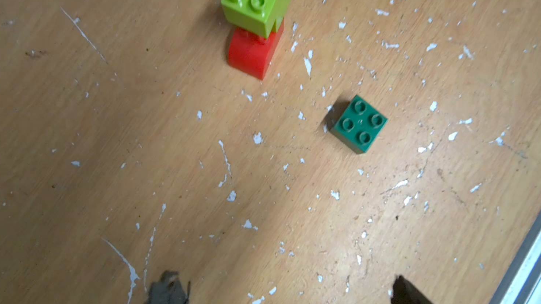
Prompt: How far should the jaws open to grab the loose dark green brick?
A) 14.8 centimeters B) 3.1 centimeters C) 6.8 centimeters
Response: B)

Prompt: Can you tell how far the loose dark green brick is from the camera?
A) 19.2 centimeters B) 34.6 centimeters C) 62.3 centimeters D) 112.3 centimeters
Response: A)

